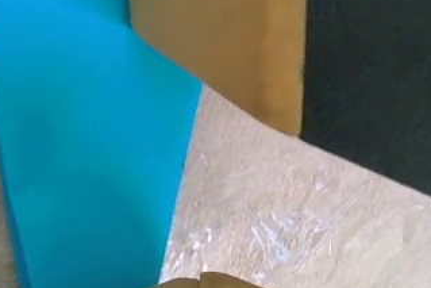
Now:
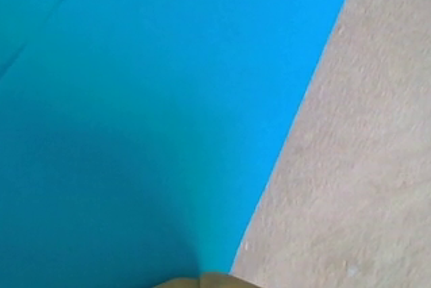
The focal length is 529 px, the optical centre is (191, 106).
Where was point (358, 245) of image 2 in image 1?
[325, 161]
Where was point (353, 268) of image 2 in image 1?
[320, 183]
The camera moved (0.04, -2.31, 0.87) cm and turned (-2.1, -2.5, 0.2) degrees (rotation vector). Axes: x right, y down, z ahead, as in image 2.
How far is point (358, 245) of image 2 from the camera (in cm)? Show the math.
In image 1: (325, 161)
Lens distortion: small
With the camera's turn undone = (325, 161) rotated by (2.1, 2.5, -0.2) degrees = (350, 141)
Parallax in y = 141 - 245 = -104 px
Pixels from centre = 141 - 106 = 35 px
Depth = (focal length × move down - pixels from centre × move ahead) / parallax = (529 × (-2.31) - 35 × 0.87) / (-104) = (-1221.99 - 30.45) / (-104) = -1252.44 / (-104) = 12.0 cm
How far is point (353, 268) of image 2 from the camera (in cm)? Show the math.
In image 1: (320, 183)
Lens distortion: small
With the camera's turn undone = (320, 183) rotated by (2.1, 2.5, -0.2) degrees = (344, 164)
Parallax in y = 164 - 268 = -104 px
Pixels from centre = 164 - 106 = 58 px
Depth = (focal length × move down - pixels from centre × move ahead) / parallax = (529 × (-2.31) - 58 × 0.87) / (-104) = (-1221.99 - 50.46) / (-104) = -1272.45 / (-104) = 12.2 cm
